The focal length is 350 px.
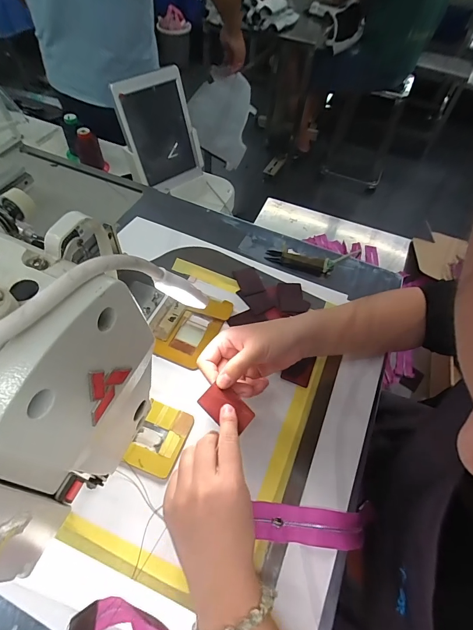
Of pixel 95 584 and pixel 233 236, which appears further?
pixel 233 236

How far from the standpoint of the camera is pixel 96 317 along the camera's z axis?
17.6cm

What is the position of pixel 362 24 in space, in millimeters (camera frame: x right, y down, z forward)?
(477, -1099, 1312)

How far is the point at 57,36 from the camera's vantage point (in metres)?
0.975

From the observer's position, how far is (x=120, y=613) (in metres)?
0.283

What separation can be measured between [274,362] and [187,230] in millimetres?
304

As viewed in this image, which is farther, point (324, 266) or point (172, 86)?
point (172, 86)

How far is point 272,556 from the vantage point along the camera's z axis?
0.329 meters

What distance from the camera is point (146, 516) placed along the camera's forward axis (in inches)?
13.30

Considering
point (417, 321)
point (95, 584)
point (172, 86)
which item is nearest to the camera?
point (95, 584)

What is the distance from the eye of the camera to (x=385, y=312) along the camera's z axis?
405 mm

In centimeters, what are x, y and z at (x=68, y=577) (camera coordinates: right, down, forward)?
(-15.0, 23.4, 30.9)

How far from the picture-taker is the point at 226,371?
1.093ft

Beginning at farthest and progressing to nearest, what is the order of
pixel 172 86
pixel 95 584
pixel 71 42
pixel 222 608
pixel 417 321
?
1. pixel 71 42
2. pixel 172 86
3. pixel 417 321
4. pixel 95 584
5. pixel 222 608

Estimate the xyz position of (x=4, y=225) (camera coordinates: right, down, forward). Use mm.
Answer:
(-145, -56, 217)

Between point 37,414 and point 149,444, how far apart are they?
0.238 metres

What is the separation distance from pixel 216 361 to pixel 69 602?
0.801ft

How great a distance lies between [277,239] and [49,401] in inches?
18.38

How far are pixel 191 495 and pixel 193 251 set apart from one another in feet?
1.217

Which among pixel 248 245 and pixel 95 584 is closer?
pixel 95 584

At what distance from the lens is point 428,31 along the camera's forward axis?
1274 millimetres

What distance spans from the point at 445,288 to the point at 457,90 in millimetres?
2052

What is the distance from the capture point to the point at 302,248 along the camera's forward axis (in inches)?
21.76
